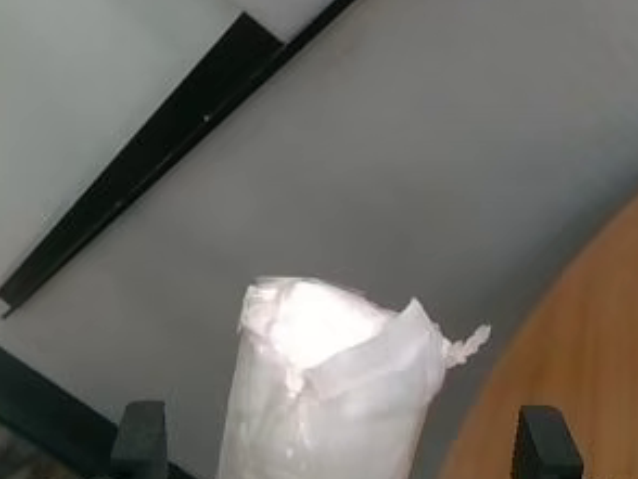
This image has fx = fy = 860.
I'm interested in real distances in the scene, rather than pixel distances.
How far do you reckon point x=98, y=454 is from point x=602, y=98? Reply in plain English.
distance from point x=98, y=454 to point x=602, y=98 is roughly 77 inches
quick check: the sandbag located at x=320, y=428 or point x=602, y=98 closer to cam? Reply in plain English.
Comparing the sandbag located at x=320, y=428 and point x=602, y=98, the smaller distance from the camera belongs to the sandbag located at x=320, y=428.
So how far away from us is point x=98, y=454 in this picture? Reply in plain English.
Point x=98, y=454 is at a depth of 90 inches.
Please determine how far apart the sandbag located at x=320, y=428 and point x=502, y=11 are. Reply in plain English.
A string stretched from the sandbag located at x=320, y=428 to point x=502, y=11 would measure 20 inches.
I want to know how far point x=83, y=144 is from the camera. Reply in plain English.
The camera sees point x=83, y=144 at a depth of 43 inches.
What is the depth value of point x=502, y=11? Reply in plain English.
In this image, the depth of point x=502, y=11 is roughly 25 inches.
